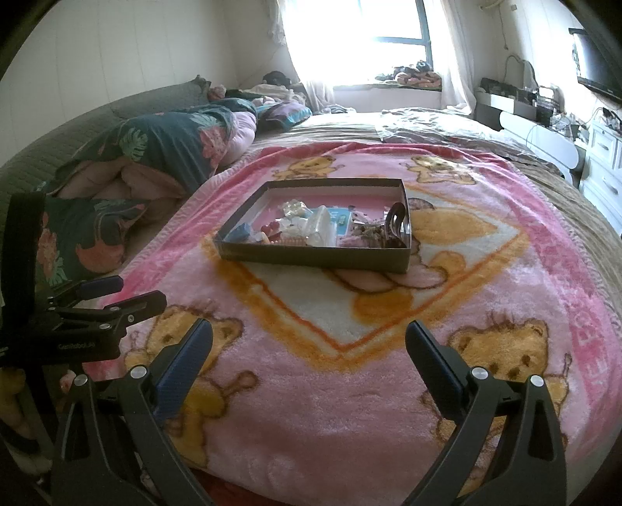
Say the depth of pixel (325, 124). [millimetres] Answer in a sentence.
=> That's 1238 mm.
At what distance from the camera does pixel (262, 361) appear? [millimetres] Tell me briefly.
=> 223 mm or so.
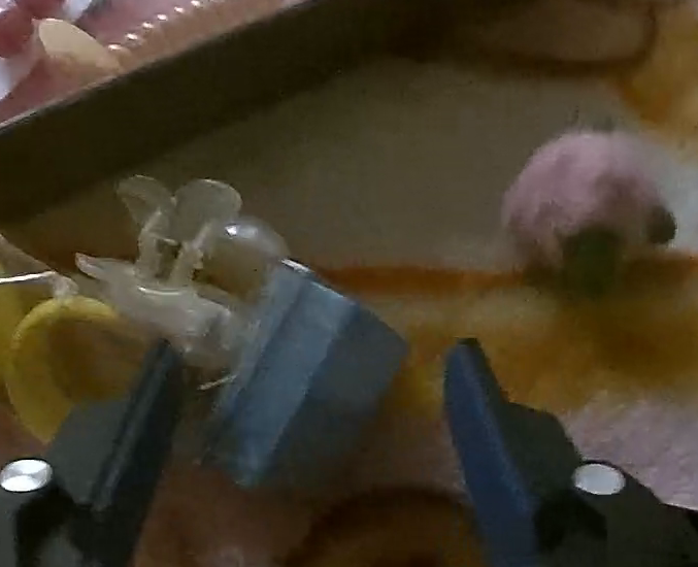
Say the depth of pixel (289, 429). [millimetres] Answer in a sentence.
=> That's 118 mm.
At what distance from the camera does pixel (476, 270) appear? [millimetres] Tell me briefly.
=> 159 mm or so.
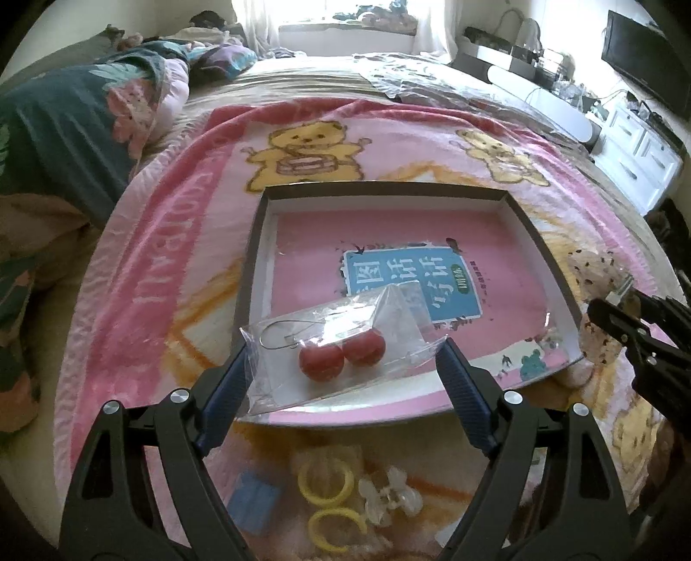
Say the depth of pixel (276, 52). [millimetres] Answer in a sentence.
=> That's 1587 mm.
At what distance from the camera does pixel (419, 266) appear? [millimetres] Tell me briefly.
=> 247 mm or so.
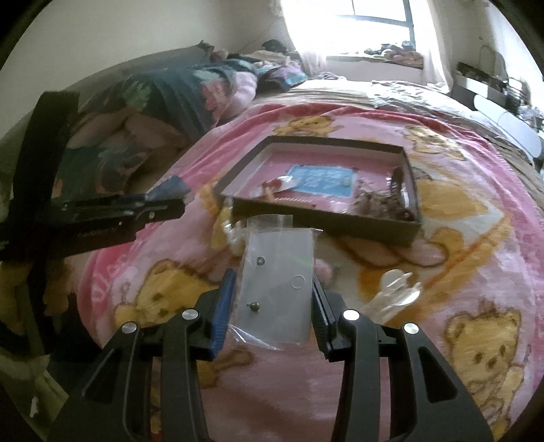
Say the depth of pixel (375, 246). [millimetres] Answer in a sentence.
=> That's 232 mm.
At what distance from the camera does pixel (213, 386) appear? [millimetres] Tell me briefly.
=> 147 mm or so.
